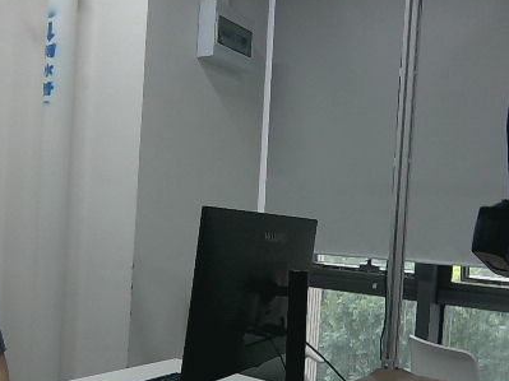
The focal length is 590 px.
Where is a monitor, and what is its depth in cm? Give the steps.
Location: (248, 252)
Endpoints: (239, 373), (259, 212)
Size in the image = sqrt((259 - 239)^2 + (373 - 212)^2) = 162 px
True size ≈ 32.4 cm
Distance = focal length * true size / size in the image = 590 * 32.4 / 162 = 118.0 cm
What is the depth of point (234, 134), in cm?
286.2
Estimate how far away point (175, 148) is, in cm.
254.5
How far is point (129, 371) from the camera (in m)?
1.638
